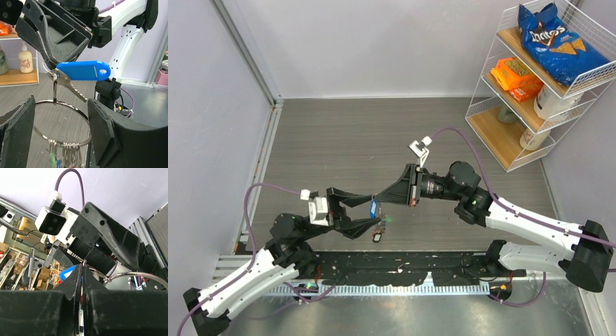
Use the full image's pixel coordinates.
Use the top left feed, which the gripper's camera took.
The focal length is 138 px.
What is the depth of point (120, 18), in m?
0.346
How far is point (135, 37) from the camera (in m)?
0.443
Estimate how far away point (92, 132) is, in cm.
11.7
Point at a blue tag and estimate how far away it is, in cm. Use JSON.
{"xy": [84, 71], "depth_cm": 12.0}
